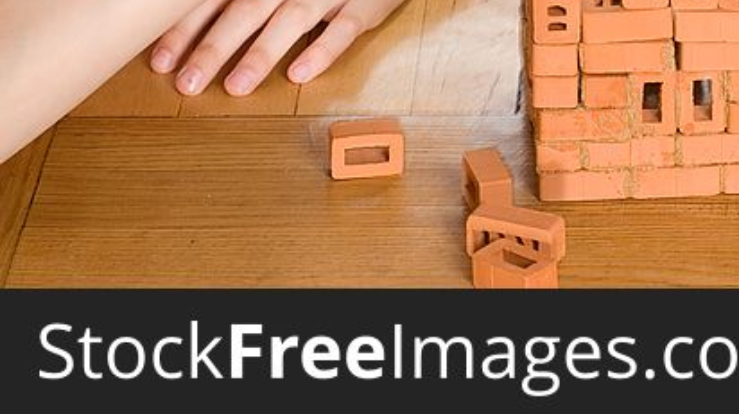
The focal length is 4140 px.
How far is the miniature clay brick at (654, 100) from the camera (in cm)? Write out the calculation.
Edge pixels: (658, 74), (657, 136)
Real size ≈ 2.5 cm
Size in pixels = √((658 - 657)² + (136 - 74)²) = 62 px
Distance = focal length · real size / size in pixels = 4140 · 2.5 / 62 = 166.9 cm
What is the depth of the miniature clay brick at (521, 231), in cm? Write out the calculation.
Edge pixels: (464, 230), (566, 236)
Real size ≈ 4.0 cm
Size in pixels = √((566 - 464)² + (236 - 230)²) = 102 px
Distance = focal length · real size / size in pixels = 4140 · 4.0 / 102 = 162.4 cm
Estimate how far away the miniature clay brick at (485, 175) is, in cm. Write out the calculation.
Edge pixels: (490, 147), (489, 207)
Real size ≈ 2.4 cm
Size in pixels = √((490 - 489)² + (207 - 147)²) = 60 px
Distance = focal length · real size / size in pixels = 4140 · 2.4 / 60 = 165.6 cm
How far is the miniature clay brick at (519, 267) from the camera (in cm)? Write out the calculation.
Edge pixels: (469, 264), (557, 264)
Real size ≈ 3.4 cm
Size in pixels = 557 - 469 = 88 px
Distance = focal length · real size / size in pixels = 4140 · 3.4 / 88 = 160.0 cm
